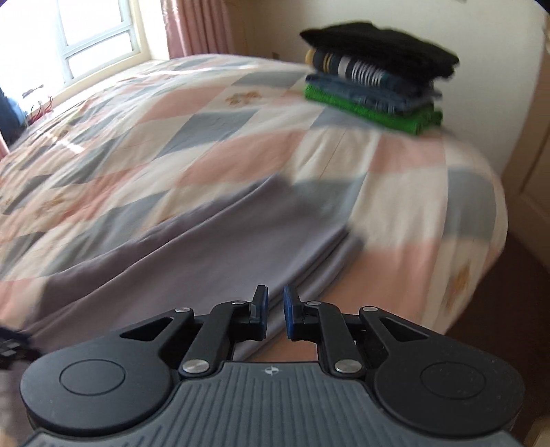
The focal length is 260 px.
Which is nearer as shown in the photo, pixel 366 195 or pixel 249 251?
pixel 249 251

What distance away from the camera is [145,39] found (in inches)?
68.42

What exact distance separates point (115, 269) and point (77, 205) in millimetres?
251

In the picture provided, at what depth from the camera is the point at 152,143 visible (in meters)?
0.439

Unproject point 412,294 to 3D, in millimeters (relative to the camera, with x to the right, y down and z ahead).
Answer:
(134, 58, 218)

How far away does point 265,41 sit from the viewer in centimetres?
171.3

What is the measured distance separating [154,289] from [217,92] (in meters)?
0.491

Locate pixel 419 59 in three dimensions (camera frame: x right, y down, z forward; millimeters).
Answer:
(245, -295, 307)

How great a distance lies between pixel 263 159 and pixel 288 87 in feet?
1.091

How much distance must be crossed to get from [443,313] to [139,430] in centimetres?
31.9

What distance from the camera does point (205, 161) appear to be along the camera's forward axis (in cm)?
35.9

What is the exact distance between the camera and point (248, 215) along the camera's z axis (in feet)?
0.853

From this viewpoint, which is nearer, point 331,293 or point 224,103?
point 331,293

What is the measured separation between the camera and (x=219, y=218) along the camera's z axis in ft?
0.839

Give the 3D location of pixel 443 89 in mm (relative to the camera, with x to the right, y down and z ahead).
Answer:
(896, -761, 975)

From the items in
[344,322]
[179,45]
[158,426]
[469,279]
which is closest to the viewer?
[158,426]

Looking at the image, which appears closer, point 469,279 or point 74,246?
point 469,279

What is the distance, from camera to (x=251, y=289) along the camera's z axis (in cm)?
21.7

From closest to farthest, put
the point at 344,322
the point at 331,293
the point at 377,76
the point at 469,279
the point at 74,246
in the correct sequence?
the point at 344,322 < the point at 331,293 < the point at 469,279 < the point at 74,246 < the point at 377,76

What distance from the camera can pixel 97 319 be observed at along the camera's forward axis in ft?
0.656

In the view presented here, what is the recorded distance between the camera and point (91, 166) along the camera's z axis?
0.433 metres

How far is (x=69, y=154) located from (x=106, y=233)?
1.515 feet

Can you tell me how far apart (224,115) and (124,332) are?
1.609ft
